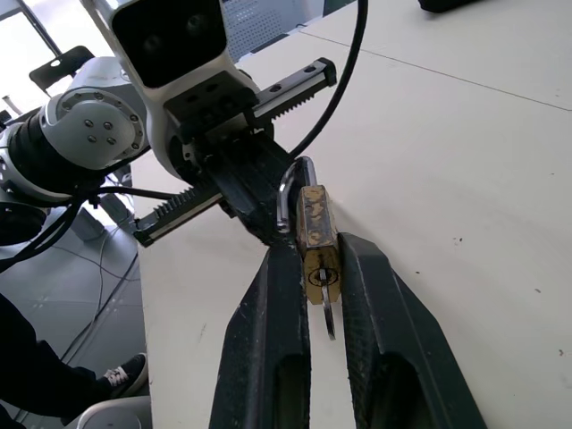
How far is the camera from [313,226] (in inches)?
3.69

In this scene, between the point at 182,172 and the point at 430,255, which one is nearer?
the point at 182,172

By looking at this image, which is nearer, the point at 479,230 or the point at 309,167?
the point at 309,167

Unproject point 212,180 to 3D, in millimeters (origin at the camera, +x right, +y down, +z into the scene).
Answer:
(-31, -15, 161)

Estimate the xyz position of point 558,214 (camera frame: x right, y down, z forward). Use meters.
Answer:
(0.169, -0.001, 0.213)

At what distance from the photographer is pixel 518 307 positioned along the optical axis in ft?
0.599

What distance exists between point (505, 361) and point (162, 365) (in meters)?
0.202

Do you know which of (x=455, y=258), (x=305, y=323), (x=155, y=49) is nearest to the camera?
(x=305, y=323)

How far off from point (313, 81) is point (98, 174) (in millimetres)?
184

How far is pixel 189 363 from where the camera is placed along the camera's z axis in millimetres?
233

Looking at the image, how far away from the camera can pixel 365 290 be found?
7.0cm

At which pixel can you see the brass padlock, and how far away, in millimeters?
[315, 235], 91 millimeters

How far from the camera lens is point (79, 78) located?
0.217 metres

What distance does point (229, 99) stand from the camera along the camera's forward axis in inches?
5.96

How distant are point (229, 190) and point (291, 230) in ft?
0.153

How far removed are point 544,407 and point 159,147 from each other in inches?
7.88

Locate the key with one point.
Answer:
[329,317]

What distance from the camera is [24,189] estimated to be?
251 millimetres

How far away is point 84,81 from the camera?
0.693 feet
